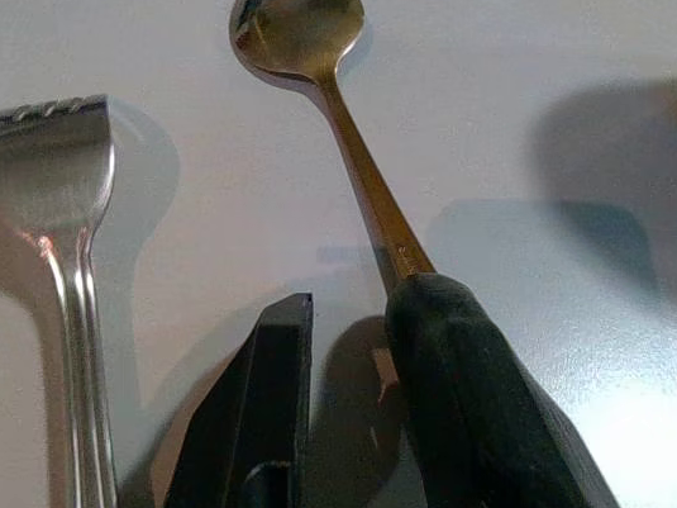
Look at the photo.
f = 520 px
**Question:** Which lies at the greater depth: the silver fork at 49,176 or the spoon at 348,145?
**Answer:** spoon

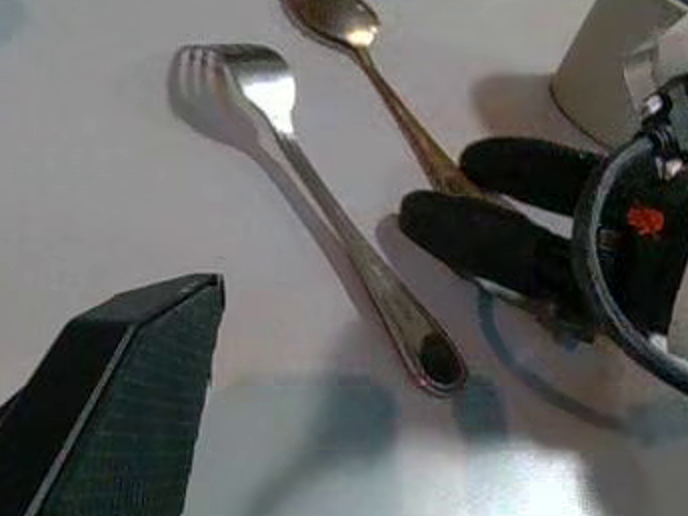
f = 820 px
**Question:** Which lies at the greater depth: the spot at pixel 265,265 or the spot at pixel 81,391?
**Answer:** spot at pixel 265,265

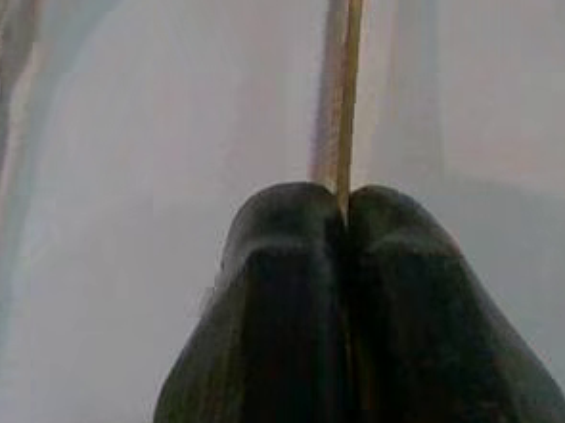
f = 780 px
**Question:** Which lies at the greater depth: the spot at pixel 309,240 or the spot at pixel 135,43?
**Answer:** spot at pixel 135,43

